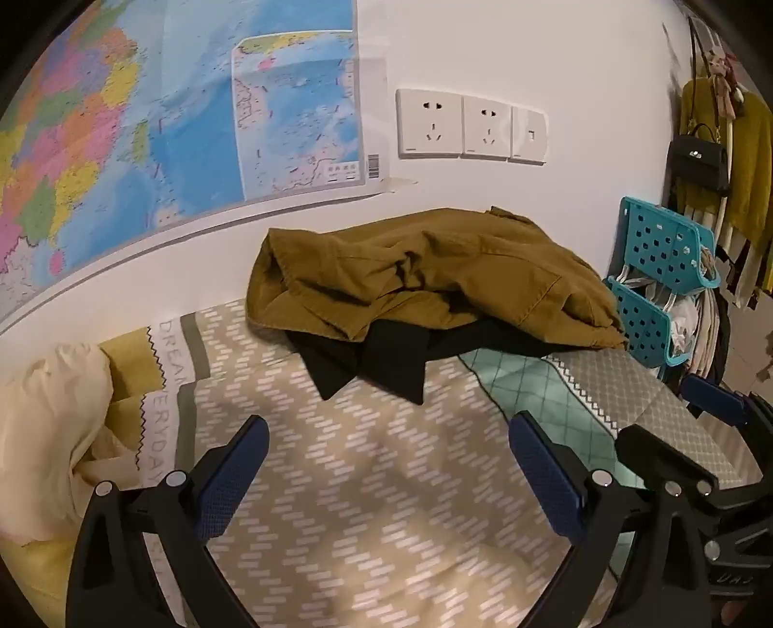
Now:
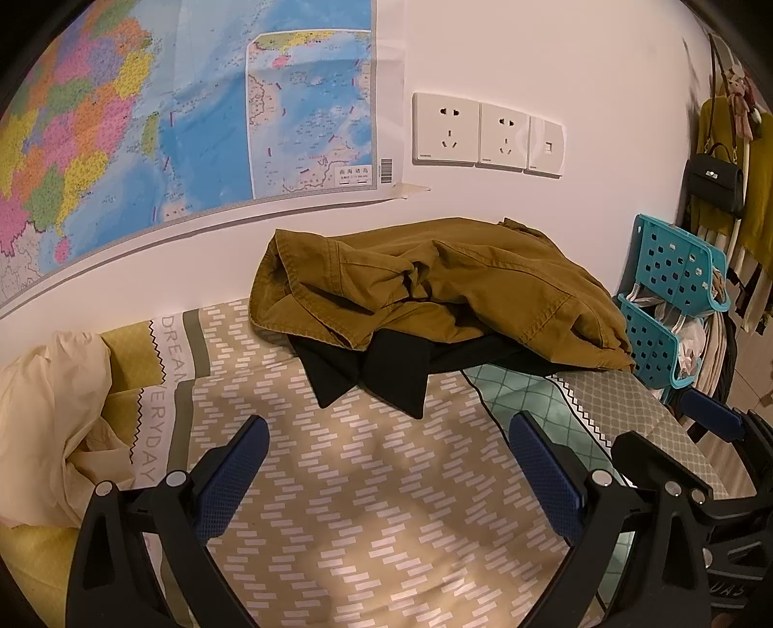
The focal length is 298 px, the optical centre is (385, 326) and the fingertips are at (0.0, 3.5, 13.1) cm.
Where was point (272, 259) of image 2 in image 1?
[266, 258]
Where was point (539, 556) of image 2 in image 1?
[548, 532]
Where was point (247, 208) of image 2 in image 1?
[239, 210]
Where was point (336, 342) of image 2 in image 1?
[334, 334]
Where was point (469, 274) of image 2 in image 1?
[460, 261]
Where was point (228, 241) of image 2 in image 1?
[222, 243]
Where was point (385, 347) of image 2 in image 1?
[382, 337]
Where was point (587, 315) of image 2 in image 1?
[577, 295]
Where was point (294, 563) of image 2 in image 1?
[308, 555]
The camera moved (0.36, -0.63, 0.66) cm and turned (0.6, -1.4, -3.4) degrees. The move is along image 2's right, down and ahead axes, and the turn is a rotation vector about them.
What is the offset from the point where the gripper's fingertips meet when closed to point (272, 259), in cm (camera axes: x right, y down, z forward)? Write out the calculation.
Match in image 1: (266, 258)
Lens distortion: small
Without the rotation = (266, 258) rotated by (-0.6, 1.4, 3.4) degrees = (279, 255)
Shift in x = 279 − 272 = 7 px, too small to triangulate
Estimated depth ≈ 30.6 cm
Right of the camera ≈ -12.5 cm
Down from the camera ≈ -7.4 cm
Offset = (right, down, depth) − fingertips = (-12.5, -7.4, 30.6) − (0.0, 3.5, 13.1) = (-12.5, -10.9, 17.5) cm
Between the fingers? no
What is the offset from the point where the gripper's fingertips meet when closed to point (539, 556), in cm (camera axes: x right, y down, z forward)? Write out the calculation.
Match in image 1: (548, 532)
Lens distortion: too large to triangulate
Estimated depth ≈ 14.8 cm
Right of the camera ≈ 11.4 cm
Down from the camera ≈ 17.0 cm
Offset = (right, down, depth) − fingertips = (11.4, 17.0, 14.8) − (0.0, 3.5, 13.1) = (11.4, 13.5, 1.7) cm
Between the fingers? no
